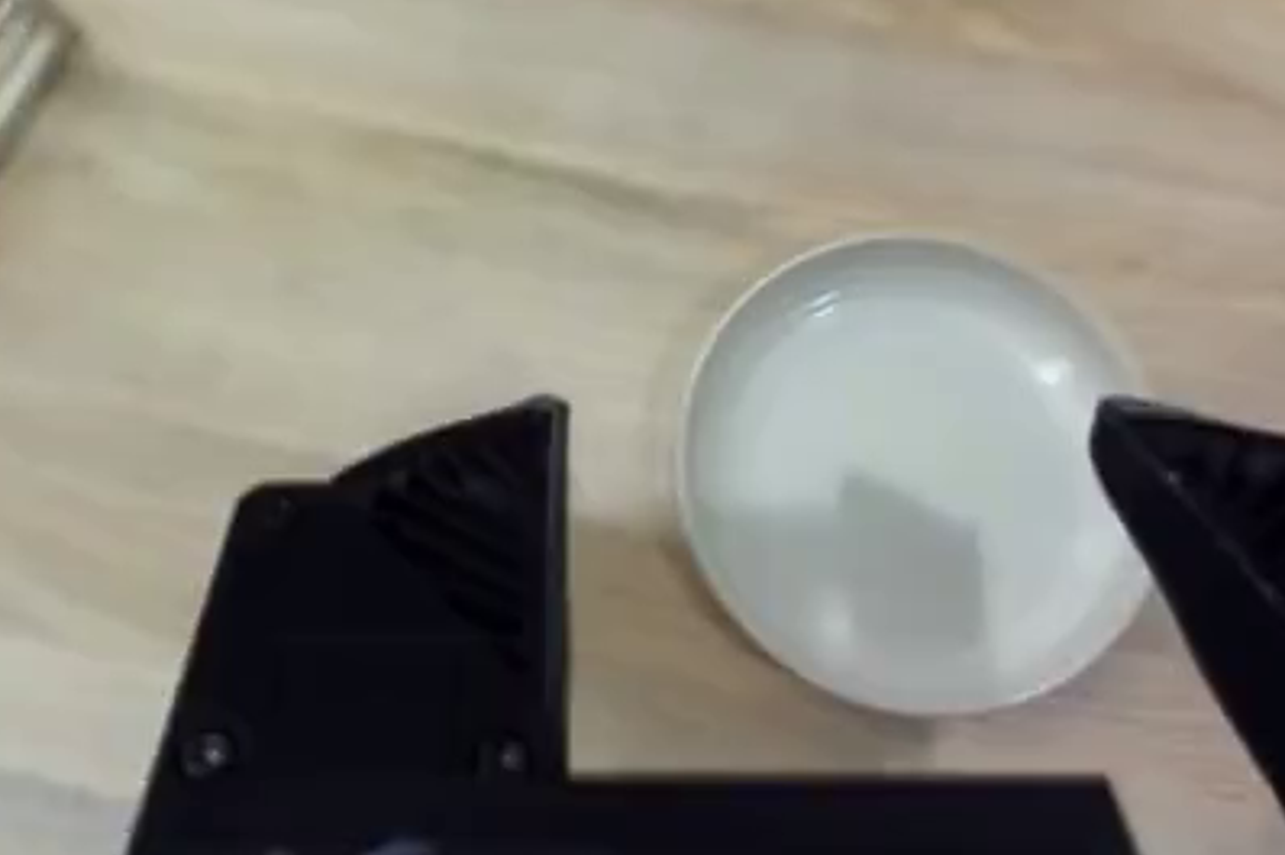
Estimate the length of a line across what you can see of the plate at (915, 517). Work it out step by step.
Real size ≈ 18.1 cm
Opposite edges: (883, 235), (930, 714)
Size in the image = √((930 − 883)² + (714 − 235)²) = 481 px
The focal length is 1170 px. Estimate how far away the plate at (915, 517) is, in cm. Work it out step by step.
Distance from the camera = focal length × real size ÷ size in the image = 1170 × 18.1 ÷ 481 = 44.0 cm
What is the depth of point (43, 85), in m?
0.49
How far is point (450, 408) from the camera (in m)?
0.46
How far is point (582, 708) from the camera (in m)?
0.43
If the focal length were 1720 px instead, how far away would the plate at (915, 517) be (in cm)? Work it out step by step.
Distance from the camera = focal length × real size ÷ size in the image = 1720 × 18.1 ÷ 481 = 64.7 cm
